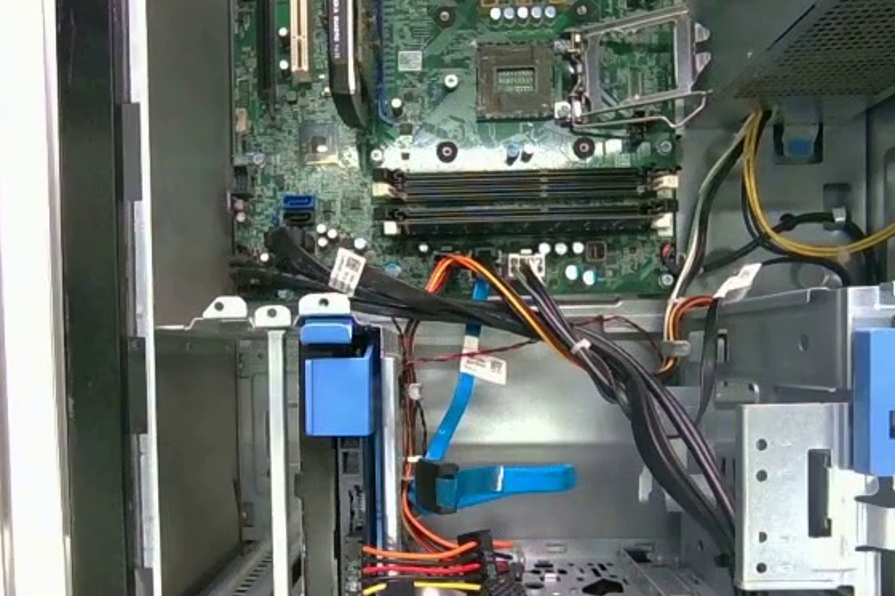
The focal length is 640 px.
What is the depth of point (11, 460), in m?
0.390
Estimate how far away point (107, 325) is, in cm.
20.2
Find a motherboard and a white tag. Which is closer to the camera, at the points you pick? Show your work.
Motherboard: at (486, 119), depth ≈ 34.9 cm
White tag: at (489, 368), depth ≈ 31.2 cm
Depths: 31.2 < 34.9
Answer: white tag
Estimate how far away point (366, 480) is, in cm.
22.5
